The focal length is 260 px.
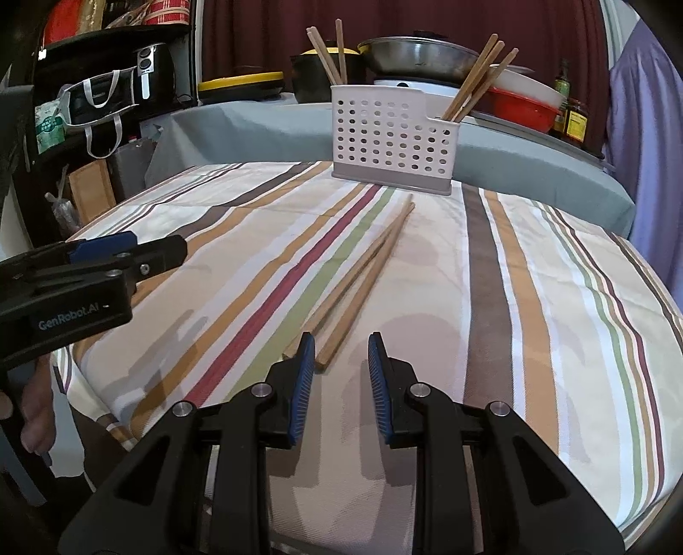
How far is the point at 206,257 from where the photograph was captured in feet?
0.686

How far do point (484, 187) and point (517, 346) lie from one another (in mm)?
417

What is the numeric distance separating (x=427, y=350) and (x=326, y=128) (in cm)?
51.5

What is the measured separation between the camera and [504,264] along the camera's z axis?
207 mm

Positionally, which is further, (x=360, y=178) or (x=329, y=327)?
(x=360, y=178)

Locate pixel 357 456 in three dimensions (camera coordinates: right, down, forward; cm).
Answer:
(0.6, 7.7, 9.3)

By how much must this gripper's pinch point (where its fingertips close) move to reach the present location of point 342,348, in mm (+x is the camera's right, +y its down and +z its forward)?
(-1, 3, 10)

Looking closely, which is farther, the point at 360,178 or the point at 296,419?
the point at 360,178

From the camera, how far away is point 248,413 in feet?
0.208

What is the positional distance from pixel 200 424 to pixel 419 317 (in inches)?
5.27

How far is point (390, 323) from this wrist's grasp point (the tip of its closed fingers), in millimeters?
38

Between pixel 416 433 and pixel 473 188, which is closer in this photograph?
pixel 416 433

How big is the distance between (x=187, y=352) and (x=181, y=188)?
15.19 inches

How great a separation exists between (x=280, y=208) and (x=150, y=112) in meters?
0.953

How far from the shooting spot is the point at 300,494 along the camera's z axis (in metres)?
0.078

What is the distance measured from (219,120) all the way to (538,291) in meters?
0.782

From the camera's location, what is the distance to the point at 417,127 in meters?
0.301

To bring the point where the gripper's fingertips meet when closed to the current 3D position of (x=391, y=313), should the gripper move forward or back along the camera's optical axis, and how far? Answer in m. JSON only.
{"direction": "forward", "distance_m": 0.032}

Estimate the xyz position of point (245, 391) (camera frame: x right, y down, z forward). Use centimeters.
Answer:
(-3.0, 3.6, 7.3)

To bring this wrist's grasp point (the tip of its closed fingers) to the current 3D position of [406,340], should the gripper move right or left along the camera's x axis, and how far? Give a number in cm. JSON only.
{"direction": "right", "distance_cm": 3.5}

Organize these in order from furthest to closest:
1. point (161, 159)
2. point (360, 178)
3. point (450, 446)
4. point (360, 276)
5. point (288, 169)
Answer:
point (161, 159) → point (288, 169) → point (360, 178) → point (360, 276) → point (450, 446)

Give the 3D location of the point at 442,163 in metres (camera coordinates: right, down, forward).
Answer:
(0.138, -0.155, 0.321)

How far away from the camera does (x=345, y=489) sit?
0.081m

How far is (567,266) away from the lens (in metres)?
0.207

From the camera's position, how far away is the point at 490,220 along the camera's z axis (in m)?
0.283

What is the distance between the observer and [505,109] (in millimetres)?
448

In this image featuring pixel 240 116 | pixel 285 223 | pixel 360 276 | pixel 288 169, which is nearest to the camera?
pixel 360 276
